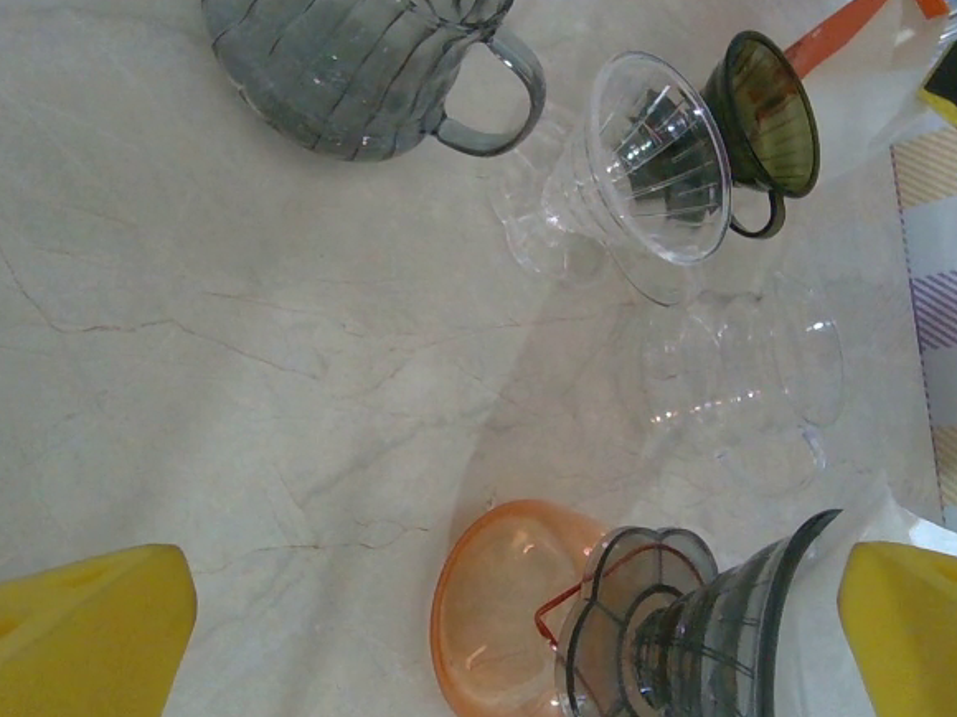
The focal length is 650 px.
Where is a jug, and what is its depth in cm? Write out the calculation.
Position in the image: (342, 33)
Opposite edges: (213, 48), (528, 48)
Span in pixels = 528 − 213 = 315 px
True span ≈ 12.1 cm
Depth = focal length × true span / span in pixels = 650 × 12.1 / 315 = 25.0 cm
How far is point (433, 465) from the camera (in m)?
0.295
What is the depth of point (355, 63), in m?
0.236
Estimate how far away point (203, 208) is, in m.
0.250
